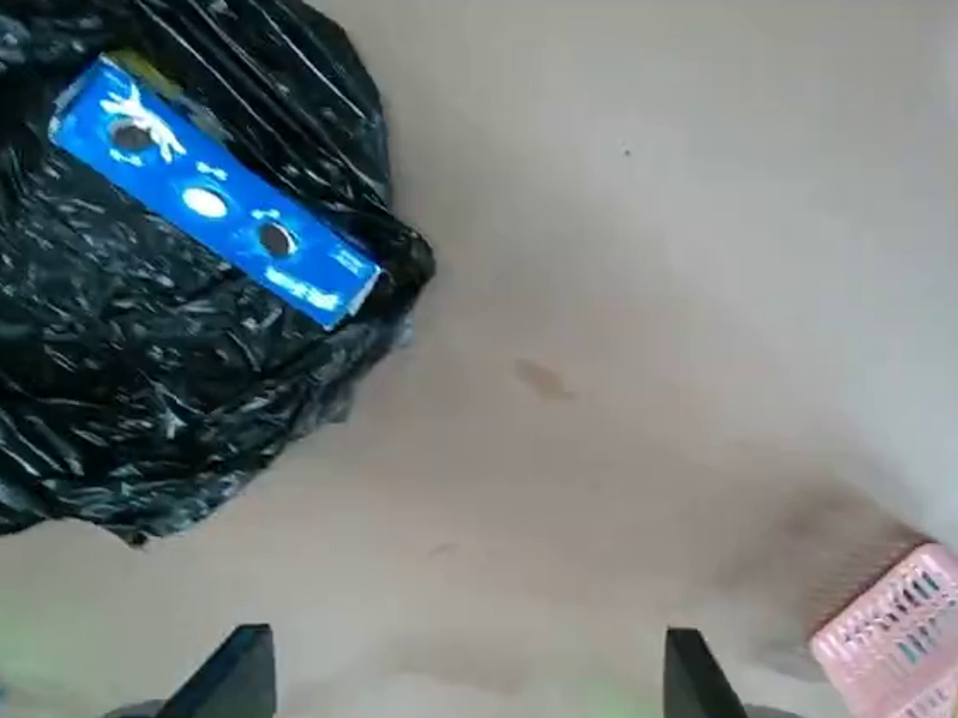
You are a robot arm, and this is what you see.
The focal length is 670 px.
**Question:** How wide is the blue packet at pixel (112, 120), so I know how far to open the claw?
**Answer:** approximately 2.0 in

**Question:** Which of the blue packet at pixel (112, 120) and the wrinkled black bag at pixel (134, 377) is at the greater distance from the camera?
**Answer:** the wrinkled black bag

